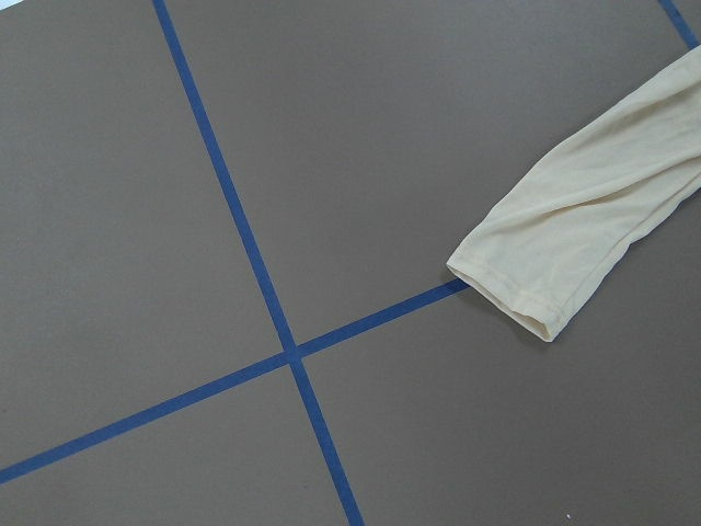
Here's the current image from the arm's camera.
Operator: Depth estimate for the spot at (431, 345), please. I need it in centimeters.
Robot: Somewhere near 38.7 cm.
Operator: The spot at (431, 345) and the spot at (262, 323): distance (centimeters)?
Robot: Roughly 13.1 cm in a straight line.
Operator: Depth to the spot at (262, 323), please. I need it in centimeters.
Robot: 39.8 cm.
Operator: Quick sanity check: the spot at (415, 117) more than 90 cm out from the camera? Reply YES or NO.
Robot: NO
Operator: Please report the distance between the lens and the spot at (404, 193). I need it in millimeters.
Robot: About 412 mm from the camera.
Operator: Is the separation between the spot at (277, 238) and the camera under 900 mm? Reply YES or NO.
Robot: YES
